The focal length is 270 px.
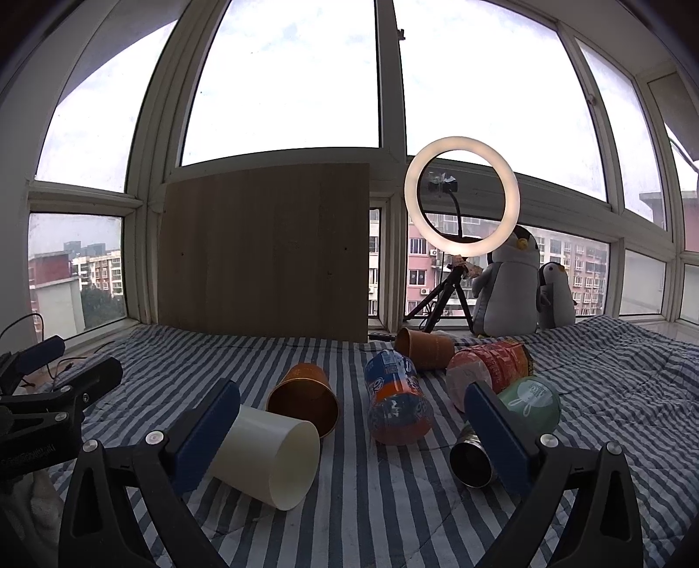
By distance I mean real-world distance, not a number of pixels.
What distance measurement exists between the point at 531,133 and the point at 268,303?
3.043ft

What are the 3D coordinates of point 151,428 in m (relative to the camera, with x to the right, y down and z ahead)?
(-0.224, 0.142, 0.217)

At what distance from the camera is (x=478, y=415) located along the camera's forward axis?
0.087m

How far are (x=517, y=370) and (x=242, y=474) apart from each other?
0.301 metres

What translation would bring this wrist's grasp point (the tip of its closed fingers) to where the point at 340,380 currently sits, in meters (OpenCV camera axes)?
(-0.015, 0.076, 0.252)

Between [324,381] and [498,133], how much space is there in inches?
31.67

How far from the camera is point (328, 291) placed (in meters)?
0.566

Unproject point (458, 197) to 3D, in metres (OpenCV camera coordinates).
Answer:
(0.251, -0.246, 0.559)

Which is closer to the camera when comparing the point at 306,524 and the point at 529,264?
the point at 306,524

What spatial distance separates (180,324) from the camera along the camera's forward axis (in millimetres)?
577

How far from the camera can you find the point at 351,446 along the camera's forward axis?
0.782ft

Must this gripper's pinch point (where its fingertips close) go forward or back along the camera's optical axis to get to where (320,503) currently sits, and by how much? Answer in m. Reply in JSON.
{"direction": "forward", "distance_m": 0.037}

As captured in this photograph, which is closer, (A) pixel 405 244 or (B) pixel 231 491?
(B) pixel 231 491

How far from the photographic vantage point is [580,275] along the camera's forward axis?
0.668 metres

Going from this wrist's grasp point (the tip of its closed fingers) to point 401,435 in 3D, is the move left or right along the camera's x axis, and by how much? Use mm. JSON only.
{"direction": "right", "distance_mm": 48}

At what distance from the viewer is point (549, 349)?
0.452 meters

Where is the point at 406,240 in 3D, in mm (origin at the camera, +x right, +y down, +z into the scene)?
(140, -155, 643)

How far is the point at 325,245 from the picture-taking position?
56.1cm

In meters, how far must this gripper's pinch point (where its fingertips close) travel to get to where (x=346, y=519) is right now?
0.123

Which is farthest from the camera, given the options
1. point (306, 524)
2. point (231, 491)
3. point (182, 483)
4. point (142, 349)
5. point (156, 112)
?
point (156, 112)

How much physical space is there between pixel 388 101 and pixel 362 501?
0.782 metres

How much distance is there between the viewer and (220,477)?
0.158 metres

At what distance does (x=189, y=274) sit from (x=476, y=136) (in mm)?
845

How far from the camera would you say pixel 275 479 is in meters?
0.143

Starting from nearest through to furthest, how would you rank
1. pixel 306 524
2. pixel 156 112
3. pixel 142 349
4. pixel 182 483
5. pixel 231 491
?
1. pixel 182 483
2. pixel 306 524
3. pixel 231 491
4. pixel 142 349
5. pixel 156 112

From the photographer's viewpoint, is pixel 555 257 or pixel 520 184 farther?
pixel 555 257

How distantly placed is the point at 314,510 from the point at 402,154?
0.685 metres
